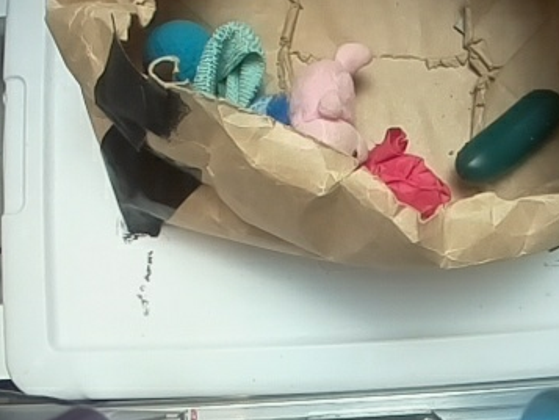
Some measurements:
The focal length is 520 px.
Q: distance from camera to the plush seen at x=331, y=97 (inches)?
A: The camera is 10.4 inches from the plush seen at x=331, y=97.
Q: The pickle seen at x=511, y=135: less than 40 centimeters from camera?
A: Yes
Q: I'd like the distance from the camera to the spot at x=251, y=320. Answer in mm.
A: Estimated at 288 millimeters.
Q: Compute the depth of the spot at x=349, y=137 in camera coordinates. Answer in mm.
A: It's 269 millimeters away.
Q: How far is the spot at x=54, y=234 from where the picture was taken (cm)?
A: The depth is 30.1 centimeters.
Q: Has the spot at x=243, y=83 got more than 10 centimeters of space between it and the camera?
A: Yes
